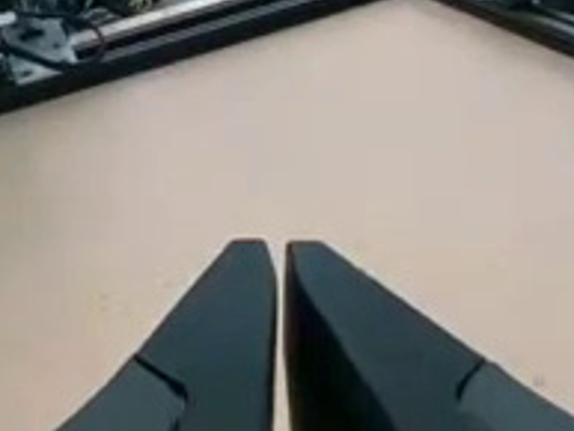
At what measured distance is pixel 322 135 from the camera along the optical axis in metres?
0.549

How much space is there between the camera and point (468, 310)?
0.381m

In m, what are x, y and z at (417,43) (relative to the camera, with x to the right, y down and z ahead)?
(0.087, -0.117, 0.658)

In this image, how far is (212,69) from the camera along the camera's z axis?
27.04 inches

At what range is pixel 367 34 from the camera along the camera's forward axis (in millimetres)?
695

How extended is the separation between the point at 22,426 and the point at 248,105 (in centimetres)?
30.1

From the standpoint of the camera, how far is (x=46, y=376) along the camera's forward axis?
387 mm

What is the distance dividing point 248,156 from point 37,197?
0.123 meters

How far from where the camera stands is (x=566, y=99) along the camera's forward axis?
53.6 cm

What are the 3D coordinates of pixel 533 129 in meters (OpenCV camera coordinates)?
(0.125, -0.045, 0.508)

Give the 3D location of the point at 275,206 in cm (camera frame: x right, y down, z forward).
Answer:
(-0.7, -0.5, 48.5)

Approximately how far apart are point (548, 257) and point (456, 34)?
11.63 inches

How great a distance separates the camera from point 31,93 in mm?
703

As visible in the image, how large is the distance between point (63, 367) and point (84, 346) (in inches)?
0.56

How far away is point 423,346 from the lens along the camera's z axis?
8.1 centimetres

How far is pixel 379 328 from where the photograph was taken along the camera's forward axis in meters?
0.084

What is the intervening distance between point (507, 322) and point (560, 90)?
0.217m

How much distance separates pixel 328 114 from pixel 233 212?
0.118 meters
